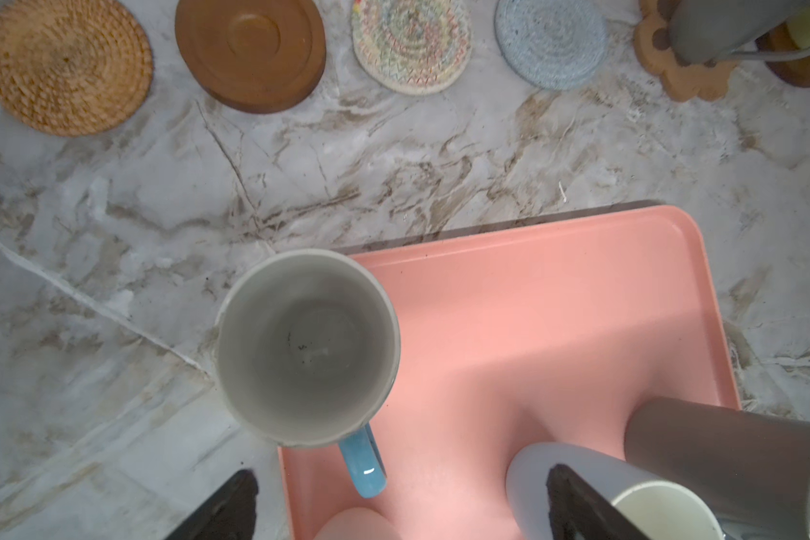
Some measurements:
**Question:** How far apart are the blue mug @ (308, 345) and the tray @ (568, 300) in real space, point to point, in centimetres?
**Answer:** My estimate is 21.9 cm.

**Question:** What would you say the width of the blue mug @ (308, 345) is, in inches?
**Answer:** Somewhere near 3.1 in.

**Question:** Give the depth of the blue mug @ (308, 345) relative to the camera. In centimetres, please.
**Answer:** Depth: 24.3 cm.

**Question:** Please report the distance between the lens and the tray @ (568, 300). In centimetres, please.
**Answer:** Looks like 27.9 cm.

